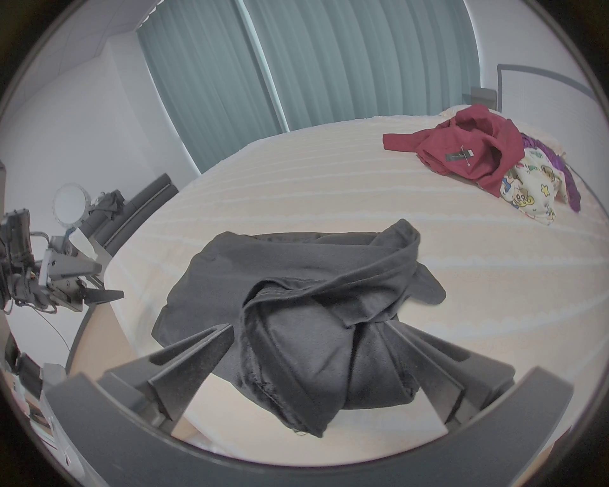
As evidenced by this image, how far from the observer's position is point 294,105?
122.5 cm

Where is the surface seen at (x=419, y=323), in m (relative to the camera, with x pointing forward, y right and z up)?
(0.121, 0.104, -0.071)

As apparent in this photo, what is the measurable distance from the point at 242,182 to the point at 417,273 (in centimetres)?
53.0

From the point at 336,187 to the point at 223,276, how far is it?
0.258 m

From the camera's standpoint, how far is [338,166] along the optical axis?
1.278 ft

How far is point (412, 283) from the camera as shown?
5.27 inches

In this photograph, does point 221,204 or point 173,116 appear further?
point 173,116

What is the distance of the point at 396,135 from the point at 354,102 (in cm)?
117.4

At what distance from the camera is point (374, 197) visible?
26.0cm

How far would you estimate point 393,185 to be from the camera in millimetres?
271

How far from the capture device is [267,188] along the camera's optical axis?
15.96 inches

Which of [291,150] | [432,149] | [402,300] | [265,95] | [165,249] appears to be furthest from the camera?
[265,95]

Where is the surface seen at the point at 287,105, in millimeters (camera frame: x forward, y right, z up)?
(1237, -155, 1275)

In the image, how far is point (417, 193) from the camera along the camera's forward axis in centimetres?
23.8

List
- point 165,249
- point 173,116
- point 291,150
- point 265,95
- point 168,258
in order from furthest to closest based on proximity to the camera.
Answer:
1. point 173,116
2. point 265,95
3. point 291,150
4. point 165,249
5. point 168,258

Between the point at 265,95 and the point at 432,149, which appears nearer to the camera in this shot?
the point at 432,149

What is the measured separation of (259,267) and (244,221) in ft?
0.590

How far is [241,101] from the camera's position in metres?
1.285

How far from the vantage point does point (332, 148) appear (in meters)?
0.518

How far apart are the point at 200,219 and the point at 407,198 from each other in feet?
1.578

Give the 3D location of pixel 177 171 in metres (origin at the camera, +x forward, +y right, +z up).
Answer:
(1.789, -1.738, 0.987)

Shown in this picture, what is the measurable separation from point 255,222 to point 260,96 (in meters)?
1.676

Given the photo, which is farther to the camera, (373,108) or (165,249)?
(373,108)
